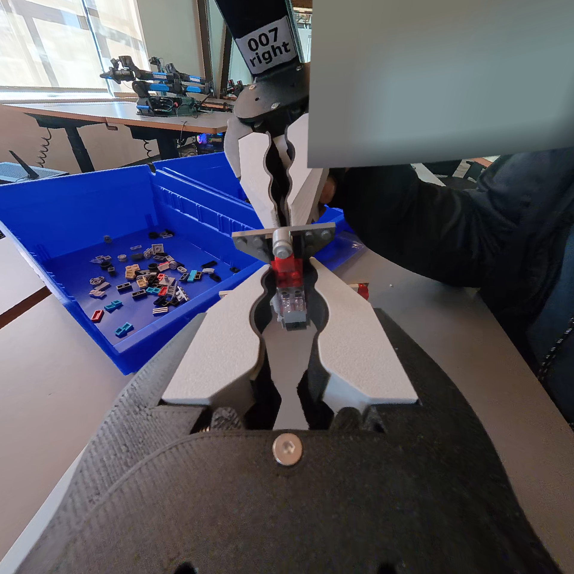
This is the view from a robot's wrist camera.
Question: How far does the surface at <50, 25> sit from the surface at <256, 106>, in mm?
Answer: 3651

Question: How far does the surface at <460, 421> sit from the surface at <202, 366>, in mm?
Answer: 70

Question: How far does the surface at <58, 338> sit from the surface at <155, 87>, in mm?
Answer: 2196

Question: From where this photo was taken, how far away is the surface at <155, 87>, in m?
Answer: 1.721

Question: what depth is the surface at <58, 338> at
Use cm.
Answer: 25.4

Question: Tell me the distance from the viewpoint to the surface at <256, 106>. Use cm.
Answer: 18.4

